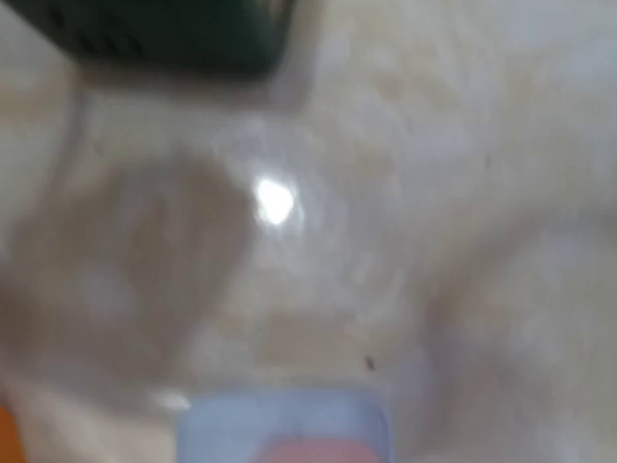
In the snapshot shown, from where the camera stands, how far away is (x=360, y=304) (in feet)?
0.504

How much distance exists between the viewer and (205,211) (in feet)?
0.521

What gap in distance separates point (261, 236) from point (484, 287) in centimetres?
5.4

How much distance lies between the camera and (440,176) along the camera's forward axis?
0.156 meters

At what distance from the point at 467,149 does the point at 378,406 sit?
64mm

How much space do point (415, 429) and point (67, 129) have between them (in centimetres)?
11.4

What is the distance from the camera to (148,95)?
164 millimetres

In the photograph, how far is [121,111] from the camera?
16.4 cm

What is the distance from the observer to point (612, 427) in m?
0.146

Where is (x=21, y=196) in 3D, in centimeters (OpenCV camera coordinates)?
(-7.4, -0.9, 16.3)

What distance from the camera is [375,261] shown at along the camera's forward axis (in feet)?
0.508

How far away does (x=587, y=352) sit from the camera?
14.9 cm

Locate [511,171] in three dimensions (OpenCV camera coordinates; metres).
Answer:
(0.049, -0.014, 0.155)

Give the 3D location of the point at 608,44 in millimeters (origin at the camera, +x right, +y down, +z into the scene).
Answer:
(76, -47, 158)

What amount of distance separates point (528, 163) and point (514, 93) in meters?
0.018

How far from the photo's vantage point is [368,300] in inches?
6.05

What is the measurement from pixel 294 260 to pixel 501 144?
57 millimetres

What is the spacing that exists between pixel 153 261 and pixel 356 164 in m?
0.054
